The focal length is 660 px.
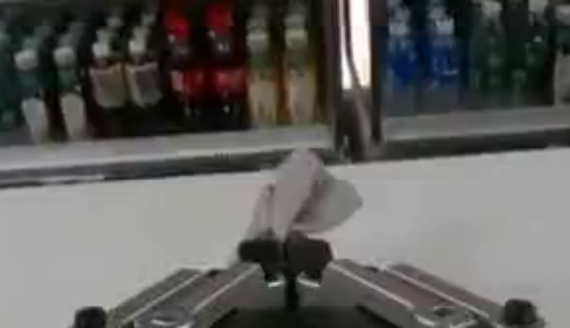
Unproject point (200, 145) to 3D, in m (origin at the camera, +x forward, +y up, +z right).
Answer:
(1.225, 0.037, -0.160)

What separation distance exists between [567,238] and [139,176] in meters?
0.997

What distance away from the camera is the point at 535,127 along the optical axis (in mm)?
1183

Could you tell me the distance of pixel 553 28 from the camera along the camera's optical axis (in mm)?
1160

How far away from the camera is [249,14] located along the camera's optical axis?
1.260 metres

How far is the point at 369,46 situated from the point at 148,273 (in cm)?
78.7

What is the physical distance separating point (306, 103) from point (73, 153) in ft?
1.476

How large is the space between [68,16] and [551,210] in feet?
3.925

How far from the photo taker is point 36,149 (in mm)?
1245

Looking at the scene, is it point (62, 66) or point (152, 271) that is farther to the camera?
point (62, 66)

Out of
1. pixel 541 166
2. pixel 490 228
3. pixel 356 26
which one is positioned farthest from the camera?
pixel 356 26

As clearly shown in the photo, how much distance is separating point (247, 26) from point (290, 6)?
0.387 ft

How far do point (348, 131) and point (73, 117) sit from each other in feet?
1.696

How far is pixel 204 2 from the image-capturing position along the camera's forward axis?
1.257 metres

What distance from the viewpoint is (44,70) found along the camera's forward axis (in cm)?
120.8

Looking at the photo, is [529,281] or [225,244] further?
[225,244]

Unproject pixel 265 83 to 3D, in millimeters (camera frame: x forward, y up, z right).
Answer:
(1194, 148, -37)

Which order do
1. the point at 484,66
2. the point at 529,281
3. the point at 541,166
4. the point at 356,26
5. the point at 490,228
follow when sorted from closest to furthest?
the point at 529,281 → the point at 490,228 → the point at 541,166 → the point at 356,26 → the point at 484,66

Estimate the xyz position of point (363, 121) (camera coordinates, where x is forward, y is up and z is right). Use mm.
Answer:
(1158, 76, 139)

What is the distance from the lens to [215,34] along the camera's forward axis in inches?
45.40

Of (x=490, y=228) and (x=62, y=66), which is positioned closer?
(x=490, y=228)

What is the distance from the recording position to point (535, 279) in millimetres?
324

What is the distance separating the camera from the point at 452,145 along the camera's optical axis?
1204mm
